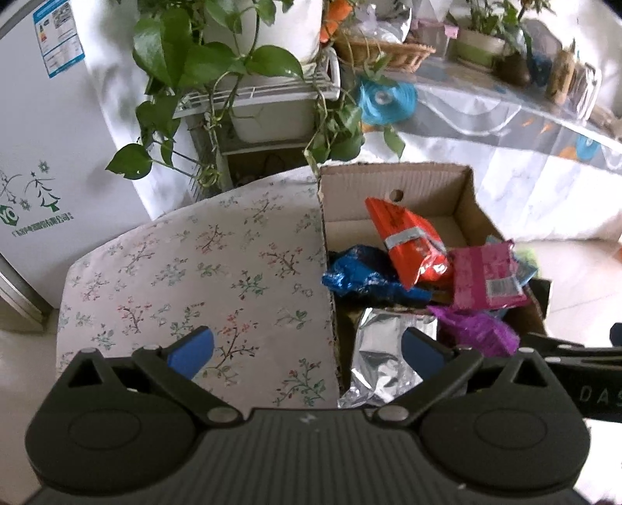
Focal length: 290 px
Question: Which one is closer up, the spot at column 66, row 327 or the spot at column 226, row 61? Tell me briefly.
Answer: Closer: the spot at column 226, row 61

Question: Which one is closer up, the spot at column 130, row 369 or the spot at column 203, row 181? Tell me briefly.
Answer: Closer: the spot at column 130, row 369

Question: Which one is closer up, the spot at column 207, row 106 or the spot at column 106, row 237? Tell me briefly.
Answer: Closer: the spot at column 207, row 106

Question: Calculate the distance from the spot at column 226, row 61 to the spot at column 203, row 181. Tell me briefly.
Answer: ~0.176 m

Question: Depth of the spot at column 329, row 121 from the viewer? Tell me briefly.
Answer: The spot at column 329, row 121 sits about 0.394 m away.

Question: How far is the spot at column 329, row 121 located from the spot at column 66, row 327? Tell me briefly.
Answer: Close to 0.486 m.

